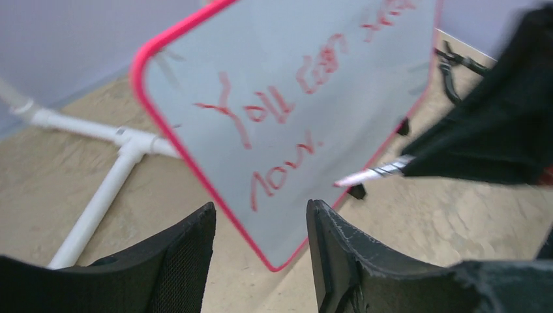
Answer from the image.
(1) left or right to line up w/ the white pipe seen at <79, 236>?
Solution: Compared with the jaws, the white pipe seen at <79, 236> is off to the left.
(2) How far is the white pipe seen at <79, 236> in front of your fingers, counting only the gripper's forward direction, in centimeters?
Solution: The along-axis distance from the fingertips to the white pipe seen at <79, 236> works out to 8.6 cm.
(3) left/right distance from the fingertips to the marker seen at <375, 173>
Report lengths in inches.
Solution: Seen from the wrist camera, the marker seen at <375, 173> is offset from the fingertips by 3.3 in right.
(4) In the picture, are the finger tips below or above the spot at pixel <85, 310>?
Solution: In the picture, the finger tips are above the spot at pixel <85, 310>.
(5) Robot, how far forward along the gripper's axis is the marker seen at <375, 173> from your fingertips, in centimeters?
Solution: The approach depth from the fingertips to the marker seen at <375, 173> is about 6.2 cm.
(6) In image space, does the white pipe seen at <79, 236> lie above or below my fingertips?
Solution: The white pipe seen at <79, 236> appears below the fingertips in the photo.
